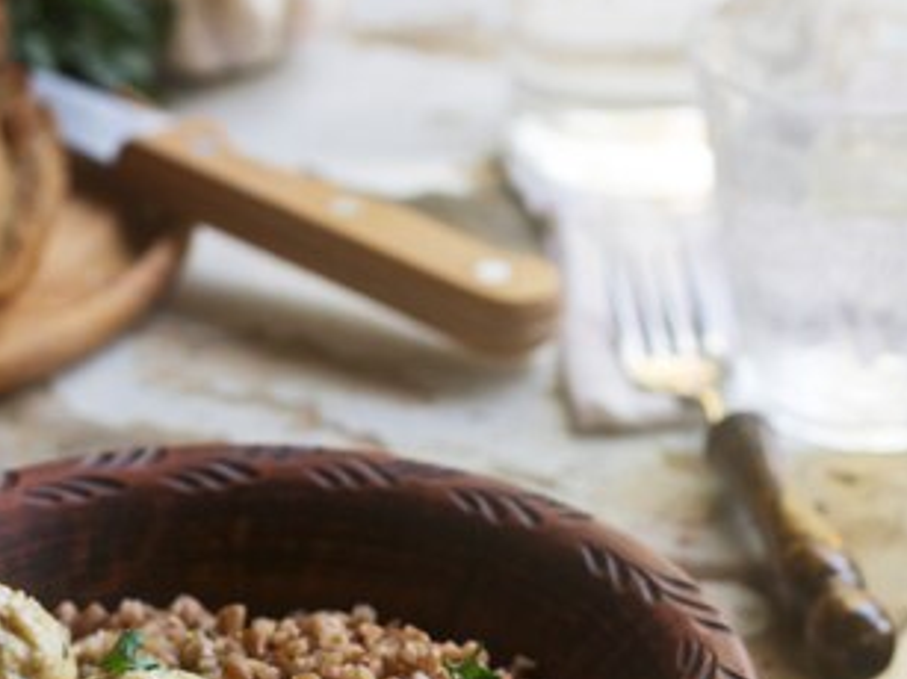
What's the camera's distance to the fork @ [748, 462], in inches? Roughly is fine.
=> Approximately 35 in
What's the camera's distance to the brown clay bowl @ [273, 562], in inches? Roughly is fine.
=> Approximately 31 in
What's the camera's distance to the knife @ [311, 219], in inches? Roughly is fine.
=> Approximately 40 in
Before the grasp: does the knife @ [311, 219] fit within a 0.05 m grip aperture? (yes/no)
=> Yes
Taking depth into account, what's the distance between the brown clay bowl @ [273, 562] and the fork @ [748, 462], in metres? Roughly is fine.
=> Approximately 0.16 m
